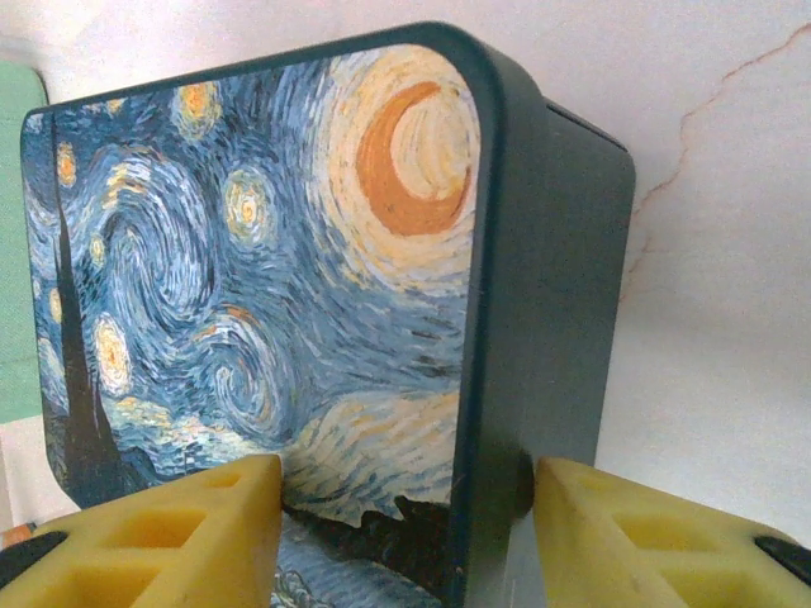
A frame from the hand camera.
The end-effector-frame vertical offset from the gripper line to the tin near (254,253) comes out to 1.5 inches up.
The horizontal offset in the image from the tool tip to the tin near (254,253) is 1.2 inches to the left.
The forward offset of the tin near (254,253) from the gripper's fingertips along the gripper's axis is 0.7 inches.
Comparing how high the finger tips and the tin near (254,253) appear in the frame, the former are lower.
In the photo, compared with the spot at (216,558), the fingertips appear higher.
